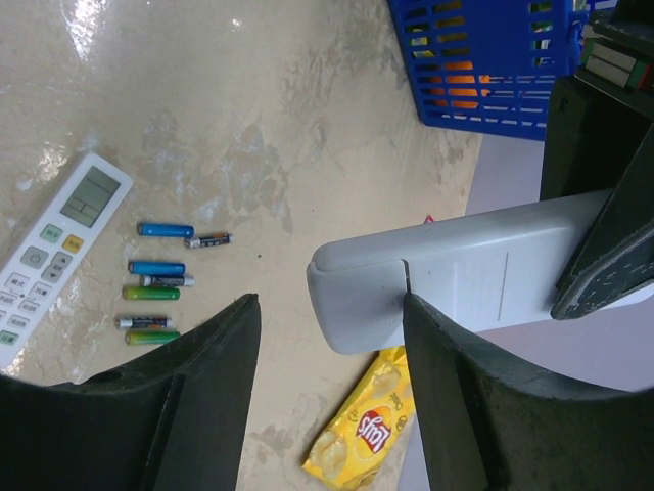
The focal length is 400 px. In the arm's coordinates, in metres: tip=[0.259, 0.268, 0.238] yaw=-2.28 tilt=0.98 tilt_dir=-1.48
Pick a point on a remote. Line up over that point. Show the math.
Remote: at (57, 240)
Spot straight below the gripper: (331, 300)
Error right in the image ~ -0.044 m
Error up in the image ~ -0.002 m
Image right, in the arm's axes = (cos(yaw), sin(yaw)) = (cos(-2.28), sin(-2.28)) = (-0.651, -0.759)
Image up, in the arm's axes = (-sin(yaw), cos(yaw)) = (0.759, -0.651)
Move = error right * image right + error up * image up = -0.044 * (-0.651, -0.759) + (-0.002) * (0.759, -0.651) = (0.027, 0.035) m
Goal = tip + move = (0.259, 0.268) + (0.027, 0.035) = (0.286, 0.303) m
Length of the move = sqrt(0.027**2 + 0.035**2) = 0.044 m
Lined up to begin with (within 0.02 m)? 0.044 >= 0.02, so no
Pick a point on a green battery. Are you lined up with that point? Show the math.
Green battery: at (130, 292)
Spot straight below the gripper: (331, 300)
Error right in the image ~ 0.000 m
Error up in the image ~ -0.052 m
Image right, in the arm's axes = (cos(yaw), sin(yaw)) = (cos(-2.28), sin(-2.28)) = (-0.651, -0.759)
Image up, in the arm's axes = (-sin(yaw), cos(yaw)) = (0.759, -0.651)
Move = error right * image right + error up * image up = 0.000 * (-0.651, -0.759) + (-0.052) * (0.759, -0.651) = (-0.039, 0.034) m
Goal = tip + move = (0.259, 0.268) + (-0.039, 0.034) = (0.220, 0.302) m
Length of the move = sqrt((-0.039)**2 + 0.034**2) = 0.052 m
Lined up (within 0.02 m)? 0.052 >= 0.02, so no
